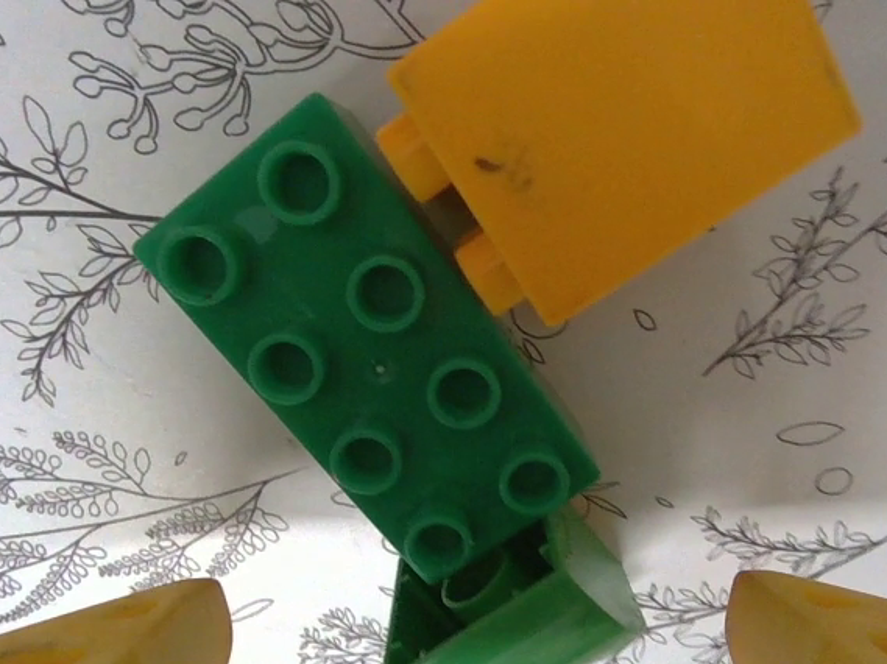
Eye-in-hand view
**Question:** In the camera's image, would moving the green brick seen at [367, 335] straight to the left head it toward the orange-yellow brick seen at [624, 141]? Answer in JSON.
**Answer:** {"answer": "no"}

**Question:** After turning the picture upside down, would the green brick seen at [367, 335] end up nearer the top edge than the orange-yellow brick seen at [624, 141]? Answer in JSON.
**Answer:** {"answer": "yes"}

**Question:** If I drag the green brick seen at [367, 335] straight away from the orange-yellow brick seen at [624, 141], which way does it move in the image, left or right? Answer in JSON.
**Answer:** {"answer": "left"}

